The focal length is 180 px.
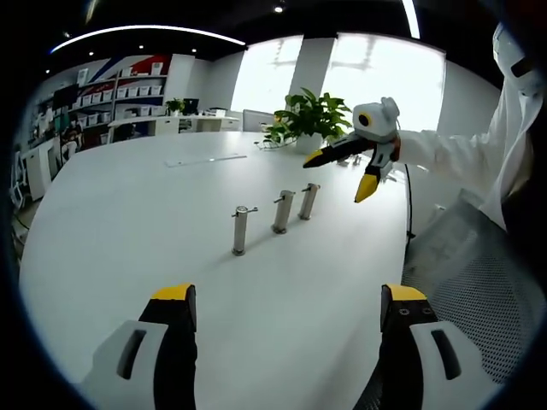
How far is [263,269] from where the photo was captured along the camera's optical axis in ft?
0.683

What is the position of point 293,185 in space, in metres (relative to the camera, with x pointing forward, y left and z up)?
(0.473, -0.022, 0.061)

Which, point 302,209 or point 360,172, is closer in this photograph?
point 302,209

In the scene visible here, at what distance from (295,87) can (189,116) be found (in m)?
1.880

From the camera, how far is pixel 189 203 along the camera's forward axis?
29.1 centimetres

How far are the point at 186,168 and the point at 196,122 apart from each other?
157.50 inches

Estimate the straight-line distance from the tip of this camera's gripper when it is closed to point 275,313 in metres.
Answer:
0.064

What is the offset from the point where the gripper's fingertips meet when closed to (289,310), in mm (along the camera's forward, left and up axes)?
(50, -1, -46)

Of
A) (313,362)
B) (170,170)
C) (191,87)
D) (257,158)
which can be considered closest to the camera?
(313,362)

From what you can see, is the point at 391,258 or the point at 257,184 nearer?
the point at 391,258

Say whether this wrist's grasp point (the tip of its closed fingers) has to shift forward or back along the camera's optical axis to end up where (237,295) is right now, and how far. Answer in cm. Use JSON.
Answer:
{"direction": "forward", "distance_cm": 5.1}

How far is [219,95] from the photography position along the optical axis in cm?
390.3

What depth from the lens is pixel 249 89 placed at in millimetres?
3271

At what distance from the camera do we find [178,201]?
288 millimetres

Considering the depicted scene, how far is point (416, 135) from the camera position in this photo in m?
0.256

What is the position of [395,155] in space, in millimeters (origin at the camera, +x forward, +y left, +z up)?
(278, -202, 97)

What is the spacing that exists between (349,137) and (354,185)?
0.337 meters

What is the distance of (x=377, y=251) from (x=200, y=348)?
0.992 feet

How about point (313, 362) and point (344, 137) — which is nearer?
point (313, 362)

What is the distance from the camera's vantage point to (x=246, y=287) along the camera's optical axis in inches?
7.06

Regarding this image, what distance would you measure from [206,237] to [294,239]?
130 mm

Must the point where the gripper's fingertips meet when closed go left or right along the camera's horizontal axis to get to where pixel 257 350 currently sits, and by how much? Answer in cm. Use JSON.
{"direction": "left", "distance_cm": 2.7}

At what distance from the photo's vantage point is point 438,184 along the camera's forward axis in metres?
1.666

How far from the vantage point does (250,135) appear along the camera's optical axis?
1.154 m

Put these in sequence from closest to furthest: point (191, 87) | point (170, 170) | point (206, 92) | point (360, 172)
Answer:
point (170, 170) < point (360, 172) < point (191, 87) < point (206, 92)

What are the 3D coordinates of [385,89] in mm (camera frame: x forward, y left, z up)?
(1772, -1348, 1621)

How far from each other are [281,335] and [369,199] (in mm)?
498
